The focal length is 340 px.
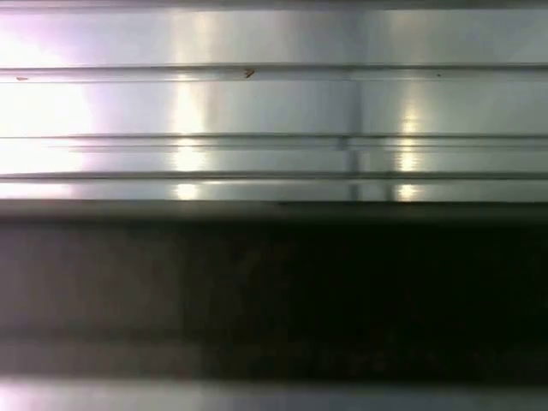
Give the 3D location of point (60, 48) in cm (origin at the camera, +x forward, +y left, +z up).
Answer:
(19.0, 12.1, 9.2)

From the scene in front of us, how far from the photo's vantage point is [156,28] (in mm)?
191

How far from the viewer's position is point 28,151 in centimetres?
19.9

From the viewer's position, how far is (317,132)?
20.2cm

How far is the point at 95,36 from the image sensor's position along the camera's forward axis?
190 mm

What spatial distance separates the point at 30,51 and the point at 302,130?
0.161m

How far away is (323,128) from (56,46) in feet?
0.522

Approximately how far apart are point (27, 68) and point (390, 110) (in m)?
0.211

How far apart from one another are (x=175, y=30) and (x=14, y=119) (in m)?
0.107

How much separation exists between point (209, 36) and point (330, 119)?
8.4cm

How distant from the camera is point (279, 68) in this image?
0.195 m

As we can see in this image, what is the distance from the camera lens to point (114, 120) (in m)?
0.197

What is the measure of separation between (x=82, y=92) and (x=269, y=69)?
109mm

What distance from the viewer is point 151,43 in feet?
0.629

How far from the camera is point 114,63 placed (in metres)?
0.192

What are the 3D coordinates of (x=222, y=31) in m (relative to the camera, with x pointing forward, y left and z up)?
(0.192, 0.030, 0.102)

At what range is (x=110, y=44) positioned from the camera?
191mm

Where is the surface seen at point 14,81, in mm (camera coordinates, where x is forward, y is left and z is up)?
(193, 150, 74)
